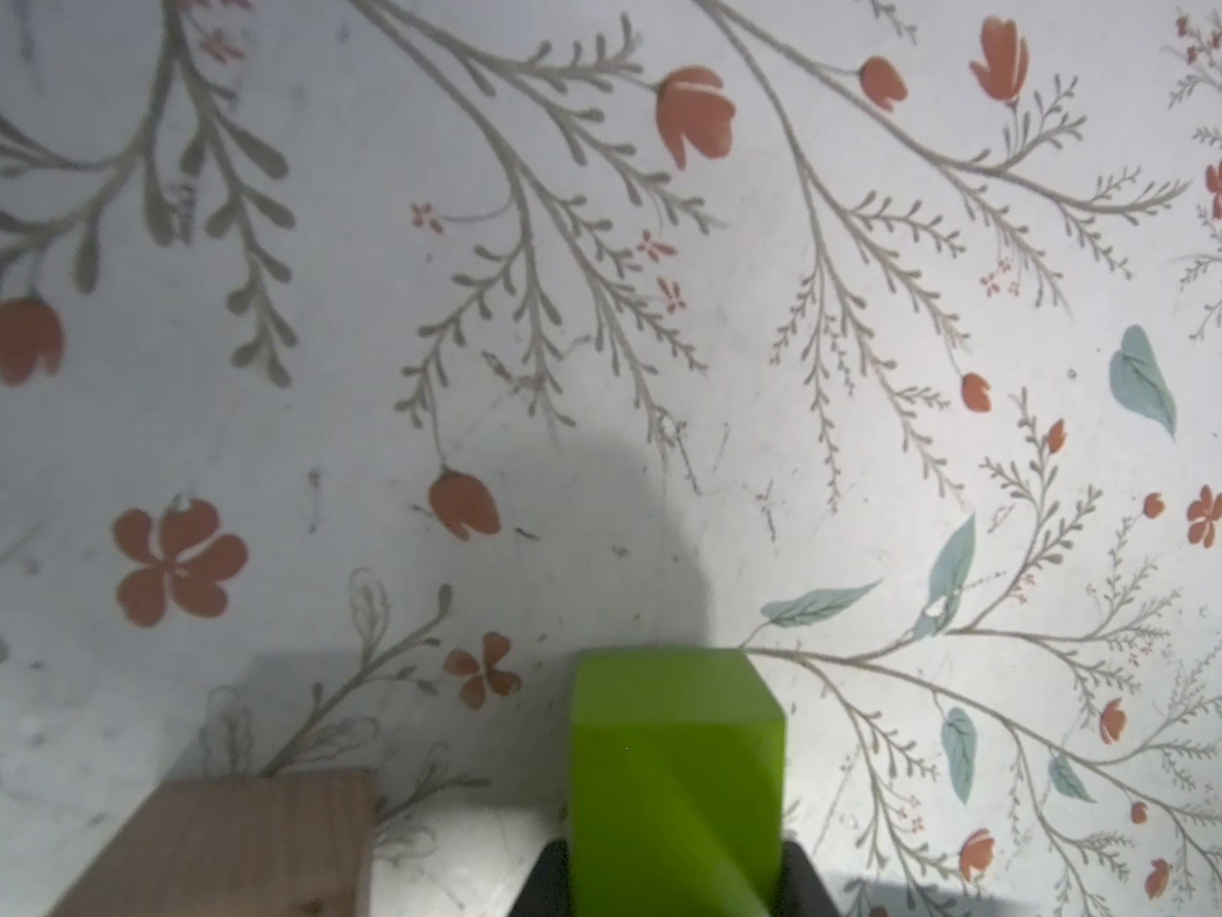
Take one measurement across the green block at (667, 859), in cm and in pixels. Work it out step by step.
True size ≈ 2.8 cm
Opposite edges: (571, 858), (780, 862)
Size in pixels = √((780 - 571)² + (862 - 858)²) = 209 px
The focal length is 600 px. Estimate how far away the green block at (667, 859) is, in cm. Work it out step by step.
Distance = focal length · true size / size in pixels = 600 · 2.8 / 209 = 8.0 cm
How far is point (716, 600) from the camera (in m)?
0.11
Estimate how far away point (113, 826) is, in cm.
8.3
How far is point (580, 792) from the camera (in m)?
0.08
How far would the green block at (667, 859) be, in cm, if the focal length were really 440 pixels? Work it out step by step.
Distance = focal length · true size / size in pixels = 440 · 2.8 / 209 = 5.9 cm
